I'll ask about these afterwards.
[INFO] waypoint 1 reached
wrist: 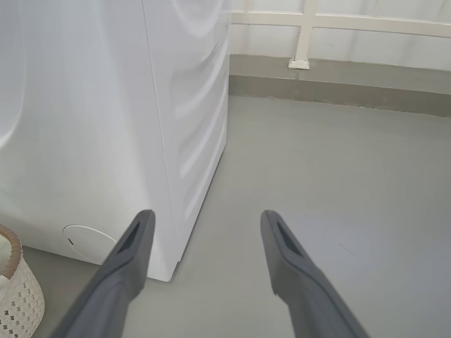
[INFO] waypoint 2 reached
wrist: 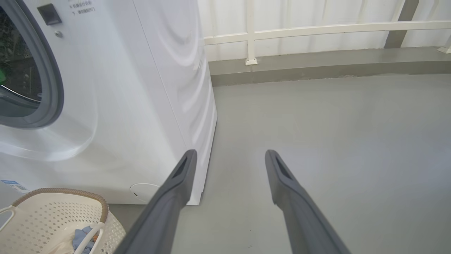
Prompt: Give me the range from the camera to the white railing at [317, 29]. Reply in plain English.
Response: About 82.6 centimetres from the camera.

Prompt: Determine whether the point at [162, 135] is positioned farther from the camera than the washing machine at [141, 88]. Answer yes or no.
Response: Yes.

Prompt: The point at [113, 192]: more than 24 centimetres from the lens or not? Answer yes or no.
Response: Yes.

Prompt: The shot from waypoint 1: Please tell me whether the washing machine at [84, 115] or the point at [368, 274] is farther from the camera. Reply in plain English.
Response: Probably the point at [368, 274].

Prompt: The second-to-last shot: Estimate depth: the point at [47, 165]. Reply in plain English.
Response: The point at [47, 165] sits about 26.1 centimetres away.

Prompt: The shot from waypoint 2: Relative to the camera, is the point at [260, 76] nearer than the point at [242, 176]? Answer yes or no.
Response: No.

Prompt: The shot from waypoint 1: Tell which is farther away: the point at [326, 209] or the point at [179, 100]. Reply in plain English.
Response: The farther one is the point at [326, 209].

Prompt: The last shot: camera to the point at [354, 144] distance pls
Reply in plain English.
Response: About 53.5 centimetres.

